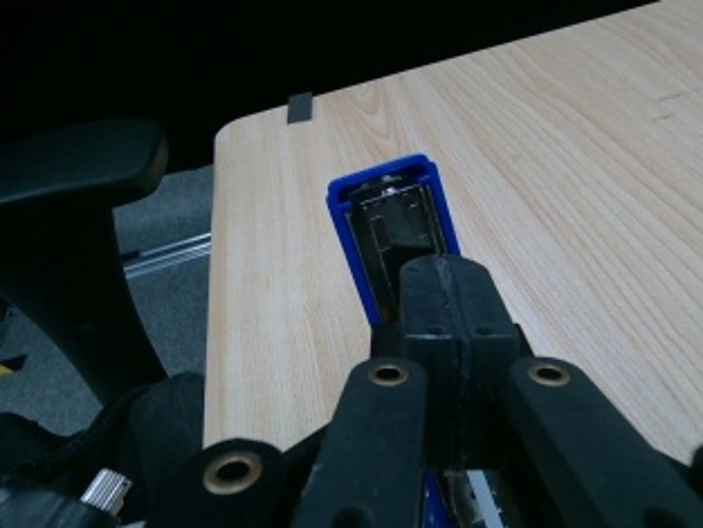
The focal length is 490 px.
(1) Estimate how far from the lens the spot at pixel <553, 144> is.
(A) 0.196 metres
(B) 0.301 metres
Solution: B
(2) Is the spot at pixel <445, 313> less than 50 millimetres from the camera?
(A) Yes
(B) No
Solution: B
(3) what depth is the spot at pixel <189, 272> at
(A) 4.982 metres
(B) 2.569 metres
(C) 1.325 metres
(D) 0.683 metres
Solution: C
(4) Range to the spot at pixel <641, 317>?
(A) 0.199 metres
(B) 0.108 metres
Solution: A
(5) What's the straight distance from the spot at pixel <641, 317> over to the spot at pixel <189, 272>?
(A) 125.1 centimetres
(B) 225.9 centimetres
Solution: A
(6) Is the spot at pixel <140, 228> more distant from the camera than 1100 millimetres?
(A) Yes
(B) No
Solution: A
